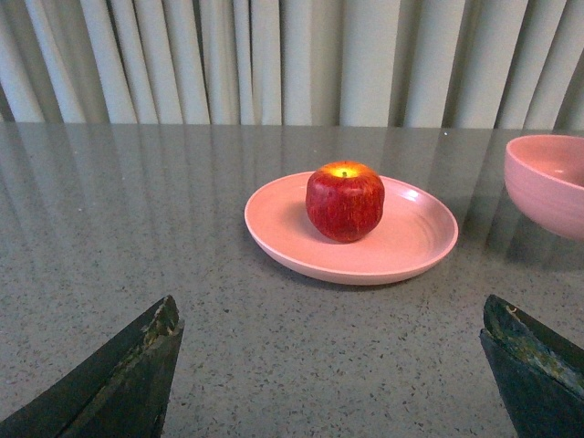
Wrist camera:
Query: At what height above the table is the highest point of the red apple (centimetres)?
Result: approx. 7.0cm
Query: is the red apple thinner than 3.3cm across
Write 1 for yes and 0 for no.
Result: 0
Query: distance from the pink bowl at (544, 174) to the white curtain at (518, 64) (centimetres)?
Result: approx. 51.3cm
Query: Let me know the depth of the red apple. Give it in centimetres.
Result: approx. 30.2cm
